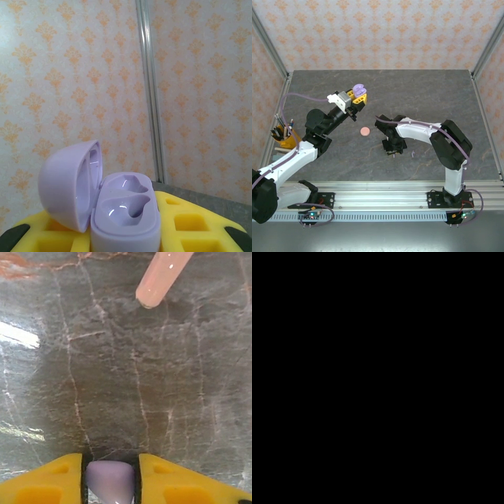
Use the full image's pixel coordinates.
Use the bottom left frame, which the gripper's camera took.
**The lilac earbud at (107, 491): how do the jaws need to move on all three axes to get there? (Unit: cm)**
Go 0.2 cm to the left, 0.2 cm down and 0.7 cm back.

